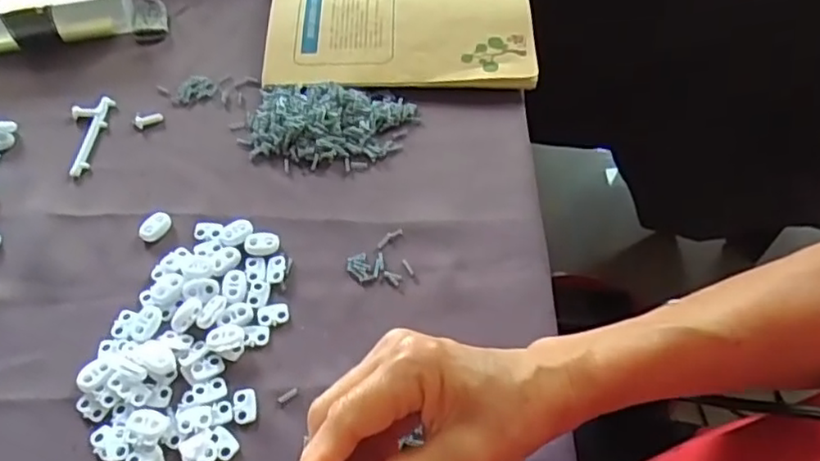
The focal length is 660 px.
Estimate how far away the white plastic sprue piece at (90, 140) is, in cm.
48.9
